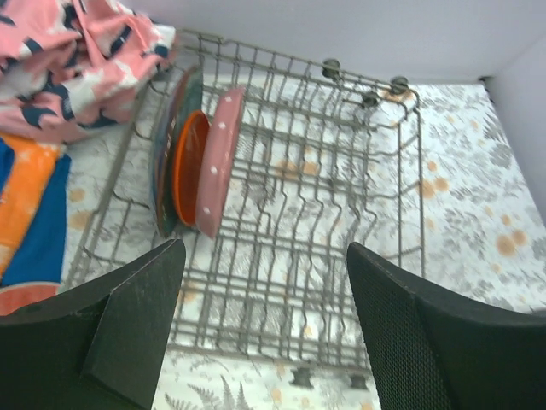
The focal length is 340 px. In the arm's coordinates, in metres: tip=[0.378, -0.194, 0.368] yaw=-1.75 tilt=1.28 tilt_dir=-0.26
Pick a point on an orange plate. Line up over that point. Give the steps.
Orange plate: at (190, 147)
Spot straight below the gripper: (205, 315)
Offset right in the image ≈ -0.040 m
Offset up in the image ≈ 0.186 m
Image right, in the arm's axes = (cos(yaw), sin(yaw)) = (cos(-1.75), sin(-1.75)) = (-0.178, -0.984)
Image up, in the arm's axes = (-sin(yaw), cos(yaw)) = (0.984, -0.178)
Move = offset right * image right + offset up * image up = -0.040 * (-0.178, -0.984) + 0.186 * (0.984, -0.178) = (0.190, 0.006) m
New position = tip + move = (0.378, -0.194) + (0.190, 0.006) = (0.568, -0.188) m
Length of the move = sqrt(0.190^2 + 0.006^2) = 0.190 m
Already lined up (within 0.02 m)? 0.190 >= 0.02, so no
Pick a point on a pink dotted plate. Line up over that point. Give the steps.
Pink dotted plate: at (215, 174)
Spot straight below the gripper: (205, 315)
Offset right in the image ≈ -0.011 m, ignoring height (the point only appears right of the landing spot because of the viewpoint)
Offset up in the image ≈ 0.122 m
Image right, in the arm's axes = (cos(yaw), sin(yaw)) = (cos(-1.75), sin(-1.75)) = (-0.178, -0.984)
Image up, in the arm's axes = (-sin(yaw), cos(yaw)) = (0.984, -0.178)
Move = offset right * image right + offset up * image up = -0.011 * (-0.178, -0.984) + 0.122 * (0.984, -0.178) = (0.122, -0.011) m
New position = tip + move = (0.378, -0.194) + (0.122, -0.011) = (0.500, -0.205) m
Length of the move = sqrt(0.122^2 + (-0.011)^2) = 0.122 m
Already lined up (within 0.02 m)? 0.122 >= 0.02, so no
